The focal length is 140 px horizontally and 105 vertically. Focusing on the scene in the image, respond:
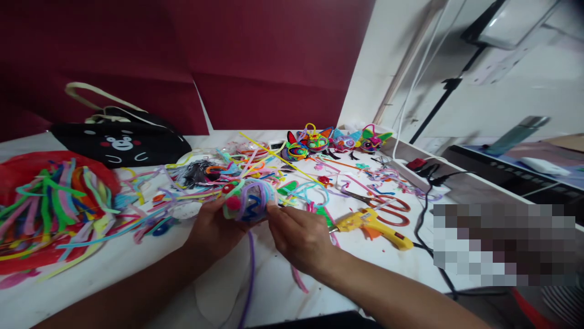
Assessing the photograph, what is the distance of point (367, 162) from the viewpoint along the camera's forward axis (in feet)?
1.716

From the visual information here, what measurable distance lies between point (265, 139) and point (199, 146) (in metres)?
0.276

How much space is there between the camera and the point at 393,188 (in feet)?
1.340

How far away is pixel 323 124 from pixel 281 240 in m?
0.602

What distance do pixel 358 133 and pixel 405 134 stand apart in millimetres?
345

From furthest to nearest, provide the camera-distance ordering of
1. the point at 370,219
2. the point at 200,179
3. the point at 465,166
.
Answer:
1. the point at 465,166
2. the point at 200,179
3. the point at 370,219

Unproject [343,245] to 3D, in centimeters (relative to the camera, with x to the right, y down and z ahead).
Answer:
(9.0, 20.1, 27.5)

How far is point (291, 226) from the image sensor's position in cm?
16.6

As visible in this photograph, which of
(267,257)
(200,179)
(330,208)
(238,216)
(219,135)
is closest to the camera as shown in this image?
(238,216)

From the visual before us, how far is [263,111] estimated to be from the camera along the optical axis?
603mm

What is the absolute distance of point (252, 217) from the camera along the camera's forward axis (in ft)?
0.659

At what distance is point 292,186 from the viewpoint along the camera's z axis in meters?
0.395

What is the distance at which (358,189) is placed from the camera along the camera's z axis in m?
0.393

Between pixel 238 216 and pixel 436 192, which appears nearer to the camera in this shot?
pixel 238 216

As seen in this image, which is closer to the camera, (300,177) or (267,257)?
(267,257)

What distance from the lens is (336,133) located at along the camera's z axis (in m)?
0.590

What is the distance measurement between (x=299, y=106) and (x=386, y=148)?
429 mm

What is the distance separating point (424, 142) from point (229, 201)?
98.5 cm

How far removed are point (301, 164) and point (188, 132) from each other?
44.6cm

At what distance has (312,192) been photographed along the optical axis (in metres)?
0.386

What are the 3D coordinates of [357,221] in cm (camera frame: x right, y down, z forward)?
(12.2, 14.6, 28.9)

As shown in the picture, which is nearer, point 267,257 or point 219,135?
point 267,257

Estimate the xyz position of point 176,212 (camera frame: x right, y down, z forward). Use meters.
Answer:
(-0.232, 0.118, 0.273)
